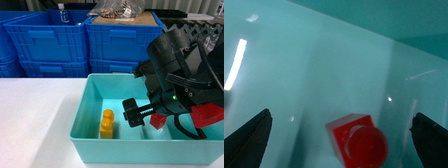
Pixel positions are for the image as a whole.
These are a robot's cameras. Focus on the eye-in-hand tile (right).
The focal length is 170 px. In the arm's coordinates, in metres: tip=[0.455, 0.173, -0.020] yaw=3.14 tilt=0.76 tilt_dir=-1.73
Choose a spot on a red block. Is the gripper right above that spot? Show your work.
Red block: pixel (359, 142)
Going straight down, the gripper lands at: (326, 119)
Offset right in the picture ≈ 0.008 m
Offset up in the picture ≈ -0.012 m
Picture right, in the arm's axes = (cos(yaw), sin(yaw)) = (cos(3.14), sin(3.14)) = (-1.000, 0.002)
Picture up, in the arm's axes = (-sin(yaw), cos(yaw)) = (-0.002, -1.000)
Move = offset right * picture right + offset up * picture up = 0.008 * (-1.000, 0.002) + (-0.012) * (-0.002, -1.000) = (-0.008, 0.012) m
Target = tip + move = (0.455, 0.173) + (-0.008, 0.012) = (0.447, 0.185) m
Distance to move = sqrt((-0.008)^2 + 0.012^2) = 0.014 m
Lined up (within 0.02 m)? 0.014 < 0.02, so yes
